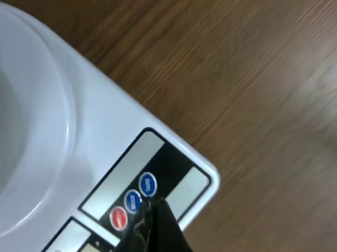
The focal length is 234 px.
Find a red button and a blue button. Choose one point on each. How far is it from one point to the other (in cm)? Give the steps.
Red button: pixel (119, 217), depth ≈ 14.7 cm
Blue button: pixel (131, 201), depth ≈ 14.6 cm
Gap in the image plane ≈ 1.3 cm
Depth gap = 14.7 - 14.6 = 0.1 cm
Straight-line distance = √(gap in the image plane² + depth gap²) = √(1.3² + 0.1²) = 1.3 cm
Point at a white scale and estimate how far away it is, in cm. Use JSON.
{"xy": [116, 122], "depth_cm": 14.1}
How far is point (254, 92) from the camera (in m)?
0.161
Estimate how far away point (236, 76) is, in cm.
16.1
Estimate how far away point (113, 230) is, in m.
0.147
